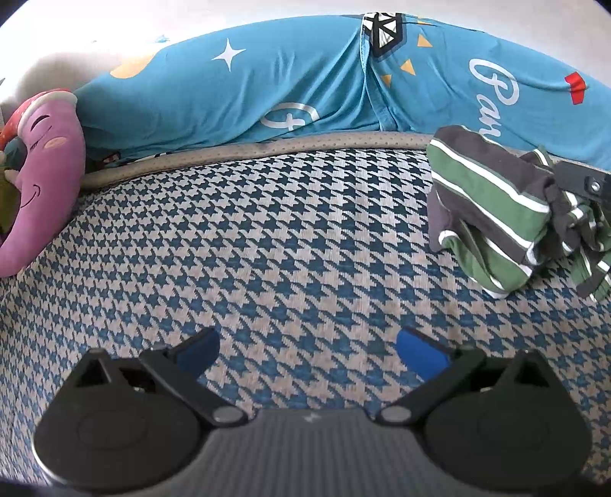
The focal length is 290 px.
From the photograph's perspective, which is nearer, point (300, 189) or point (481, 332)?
point (481, 332)

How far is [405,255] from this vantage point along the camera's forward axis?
237mm

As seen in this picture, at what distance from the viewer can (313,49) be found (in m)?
0.277

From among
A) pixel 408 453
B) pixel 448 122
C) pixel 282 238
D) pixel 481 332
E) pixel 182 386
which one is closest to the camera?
pixel 408 453

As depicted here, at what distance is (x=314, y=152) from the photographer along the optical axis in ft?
1.124

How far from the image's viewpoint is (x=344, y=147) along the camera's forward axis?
339 millimetres

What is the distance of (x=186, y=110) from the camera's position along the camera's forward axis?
34.0 cm

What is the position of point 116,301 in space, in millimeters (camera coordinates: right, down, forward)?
(-196, 38, 235)

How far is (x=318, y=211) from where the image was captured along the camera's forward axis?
27.5cm

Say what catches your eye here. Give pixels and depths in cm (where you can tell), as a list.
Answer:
- striped garment [493, 214]
- purple toy [42, 168]
- bed [267, 249]: 25.4 cm

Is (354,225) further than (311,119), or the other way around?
(311,119)

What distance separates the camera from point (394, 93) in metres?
0.304

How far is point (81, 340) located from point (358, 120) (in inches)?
16.33

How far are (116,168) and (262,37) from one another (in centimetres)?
30.8

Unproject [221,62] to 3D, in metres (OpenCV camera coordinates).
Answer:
(-0.122, -0.269, 0.300)

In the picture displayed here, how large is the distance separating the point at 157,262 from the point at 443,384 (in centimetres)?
27.2

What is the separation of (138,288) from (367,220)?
233mm

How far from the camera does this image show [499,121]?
304 mm
